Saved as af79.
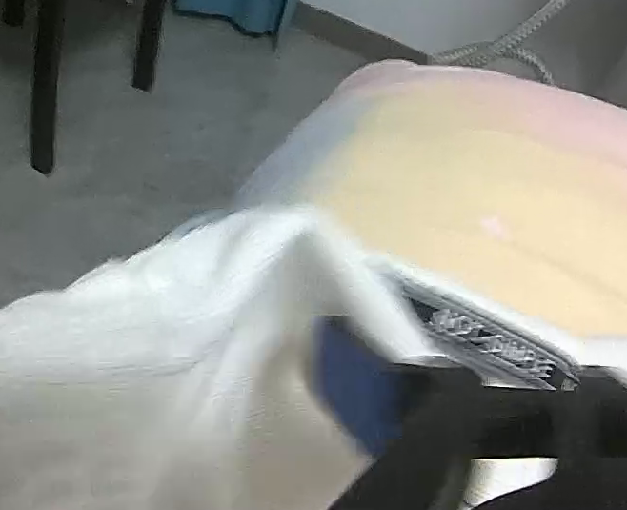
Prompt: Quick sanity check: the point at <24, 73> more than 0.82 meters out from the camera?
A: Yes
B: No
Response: A

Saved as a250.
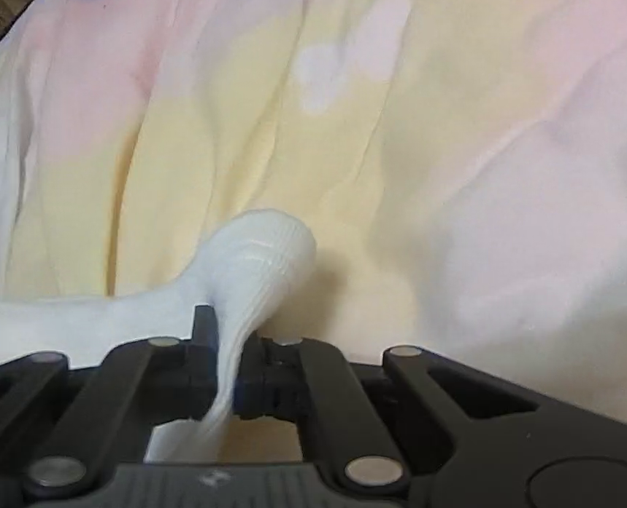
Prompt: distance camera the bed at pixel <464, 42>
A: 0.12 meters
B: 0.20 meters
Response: B

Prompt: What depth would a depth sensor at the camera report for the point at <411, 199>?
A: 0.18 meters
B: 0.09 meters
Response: A

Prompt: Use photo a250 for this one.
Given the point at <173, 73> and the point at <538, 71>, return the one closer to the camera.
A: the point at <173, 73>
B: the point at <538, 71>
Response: B

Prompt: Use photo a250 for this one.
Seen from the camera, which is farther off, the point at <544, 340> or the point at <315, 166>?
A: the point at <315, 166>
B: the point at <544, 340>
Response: A

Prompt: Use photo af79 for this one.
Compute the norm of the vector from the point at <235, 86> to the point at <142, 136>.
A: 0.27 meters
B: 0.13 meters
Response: A

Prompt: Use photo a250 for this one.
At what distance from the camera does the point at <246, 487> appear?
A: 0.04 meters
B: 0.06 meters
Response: B

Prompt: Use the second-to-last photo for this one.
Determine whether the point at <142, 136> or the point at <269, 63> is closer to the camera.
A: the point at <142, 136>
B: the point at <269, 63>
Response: A

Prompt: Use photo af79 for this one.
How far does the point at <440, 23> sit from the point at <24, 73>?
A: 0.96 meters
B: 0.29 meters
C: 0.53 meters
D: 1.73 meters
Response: A

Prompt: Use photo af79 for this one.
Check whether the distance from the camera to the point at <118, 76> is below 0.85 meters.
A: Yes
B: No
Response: B

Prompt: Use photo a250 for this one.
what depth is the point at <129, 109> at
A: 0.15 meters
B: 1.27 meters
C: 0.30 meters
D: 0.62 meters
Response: C

